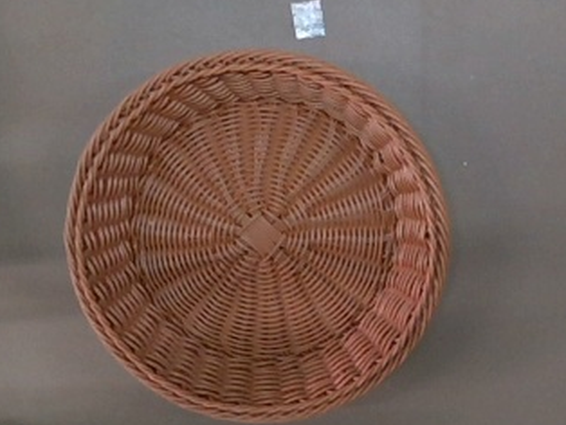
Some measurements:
> What distance separates the basket at <256, 235> from the point at <321, 377>? [cm] Just the number. Write "None" for anything that's not in the picture.
12.9
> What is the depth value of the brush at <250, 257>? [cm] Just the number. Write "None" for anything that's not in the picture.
None
> Could you work out the distance between the point at <498, 2> and the point at <417, 198>? [cm] Just the number.
17.9
